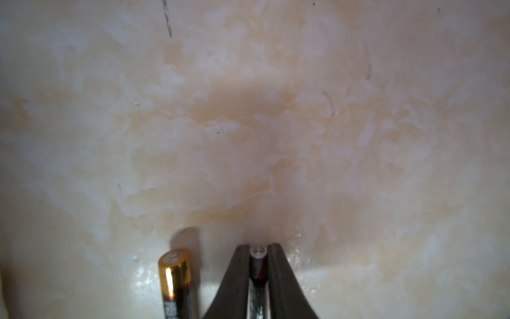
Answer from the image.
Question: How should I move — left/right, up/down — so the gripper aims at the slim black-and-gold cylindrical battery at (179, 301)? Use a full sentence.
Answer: Centering the claw on the slim black-and-gold cylindrical battery means moving it 0.037 m left and 0.008 m down.

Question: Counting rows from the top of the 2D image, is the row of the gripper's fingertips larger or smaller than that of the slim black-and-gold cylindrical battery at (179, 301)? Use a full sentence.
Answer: The row number is smaller for the gripper's fingertips.

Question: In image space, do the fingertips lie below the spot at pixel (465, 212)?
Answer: Yes.

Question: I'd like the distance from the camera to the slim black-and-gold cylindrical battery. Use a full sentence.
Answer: In this image, the depth of the slim black-and-gold cylindrical battery is roughly 0.085 m.

